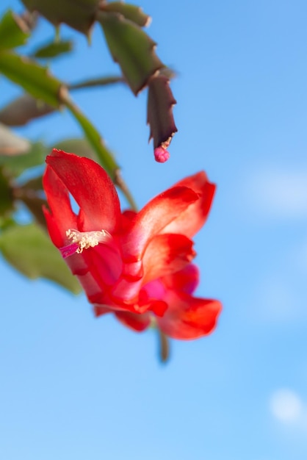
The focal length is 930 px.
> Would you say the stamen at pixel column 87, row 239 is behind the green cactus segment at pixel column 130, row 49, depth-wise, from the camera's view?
no
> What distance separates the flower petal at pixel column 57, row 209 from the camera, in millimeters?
258 millimeters
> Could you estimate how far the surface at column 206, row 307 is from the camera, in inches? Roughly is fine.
11 inches
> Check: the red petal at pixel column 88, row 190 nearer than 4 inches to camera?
no
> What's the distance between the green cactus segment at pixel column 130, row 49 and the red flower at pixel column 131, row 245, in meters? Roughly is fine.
0.07 meters
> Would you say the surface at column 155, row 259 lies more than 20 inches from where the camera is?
no
